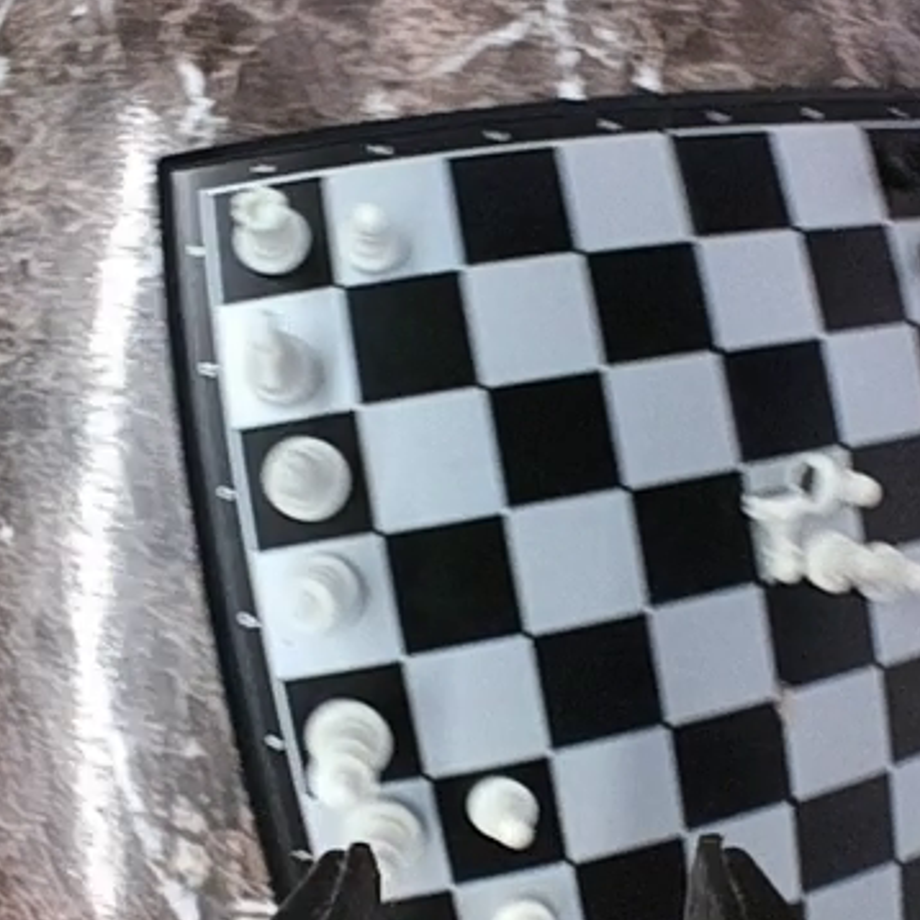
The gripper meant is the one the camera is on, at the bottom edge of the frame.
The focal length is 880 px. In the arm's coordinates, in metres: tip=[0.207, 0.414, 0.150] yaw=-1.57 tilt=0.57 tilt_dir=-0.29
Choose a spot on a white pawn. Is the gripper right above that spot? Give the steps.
White pawn: at (499, 803)
Spot straight below the gripper: (448, 698)
Gap right in the image ≈ 0.012 m
Gap up in the image ≈ -0.026 m
Image right, in the arm's axes = (cos(yaw), sin(yaw)) = (cos(-1.57), sin(-1.57)) = (0.001, -1.000)
Image up, in the arm's axes = (-sin(yaw), cos(yaw)) = (1.000, 0.001)
Move = gap right × image right + gap up × image up = 0.012 × (0.001, -1.000) + (-0.026) × (1.000, 0.001) = (-0.026, -0.012) m
Target = tip + move = (0.207, 0.414) + (-0.026, -0.012) = (0.181, 0.402) m
Length of the move = √((-0.026)² + (-0.012)²) = 0.029 m
Lined up (within 0.02 m)? 0.029 ≥ 0.02, so no
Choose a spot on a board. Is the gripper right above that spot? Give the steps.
Board: at (648, 301)
Spot straight below the gripper: (448, 698)
Gap right in the image ≈ 0.053 m
Gap up in the image ≈ 0.102 m
Image right, in the arm's axes = (cos(yaw), sin(yaw)) = (cos(-1.57), sin(-1.57)) = (0.001, -1.000)
Image up, in the arm's axes = (-sin(yaw), cos(yaw)) = (1.000, 0.001)
Move = gap right × image right + gap up × image up = 0.053 × (0.001, -1.000) + 0.102 × (1.000, 0.001) = (0.102, -0.053) m
Target = tip + move = (0.207, 0.414) + (0.102, -0.053) = (0.309, 0.361) m
Length of the move = √(0.102² + (-0.053)²) = 0.115 m
Lined up (within 0.02 m)? 0.115 ≥ 0.02, so no
